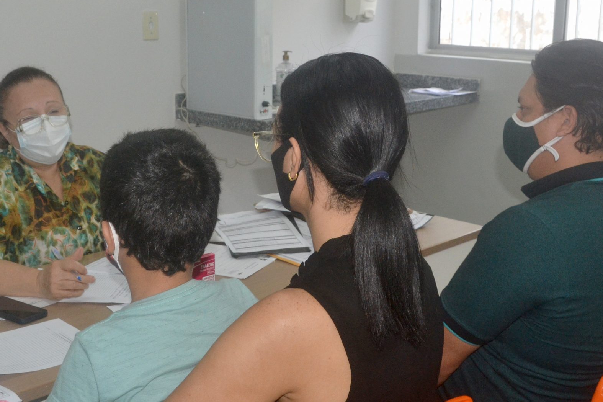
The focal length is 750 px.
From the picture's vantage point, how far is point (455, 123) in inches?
165

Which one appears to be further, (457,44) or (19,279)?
(457,44)

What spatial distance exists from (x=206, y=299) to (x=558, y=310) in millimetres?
579

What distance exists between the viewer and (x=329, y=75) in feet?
3.45

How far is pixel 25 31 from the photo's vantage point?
9.09 feet

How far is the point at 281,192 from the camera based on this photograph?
1.20 metres

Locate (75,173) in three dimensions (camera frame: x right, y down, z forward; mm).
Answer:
(-663, -80, 2154)

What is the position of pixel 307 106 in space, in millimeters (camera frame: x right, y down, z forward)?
(8, -134, 1061)

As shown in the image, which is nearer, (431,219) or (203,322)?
(203,322)

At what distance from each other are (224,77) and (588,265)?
2.19 metres

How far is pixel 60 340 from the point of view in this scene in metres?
1.47

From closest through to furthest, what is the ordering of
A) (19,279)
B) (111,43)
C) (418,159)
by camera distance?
(19,279) → (111,43) → (418,159)

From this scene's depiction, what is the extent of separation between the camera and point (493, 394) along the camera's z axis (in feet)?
4.51

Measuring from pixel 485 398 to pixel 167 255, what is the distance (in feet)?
2.11

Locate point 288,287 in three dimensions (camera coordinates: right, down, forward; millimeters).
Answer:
(-18, 112, 980)

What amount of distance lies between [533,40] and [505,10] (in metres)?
0.23

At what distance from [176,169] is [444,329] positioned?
525 mm

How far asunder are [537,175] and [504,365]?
1.69ft

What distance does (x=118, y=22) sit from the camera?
10.1ft

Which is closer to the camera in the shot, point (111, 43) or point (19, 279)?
point (19, 279)

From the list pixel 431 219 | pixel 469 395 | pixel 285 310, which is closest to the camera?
pixel 285 310

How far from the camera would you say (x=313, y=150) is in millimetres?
1067

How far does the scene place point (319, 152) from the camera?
106 cm
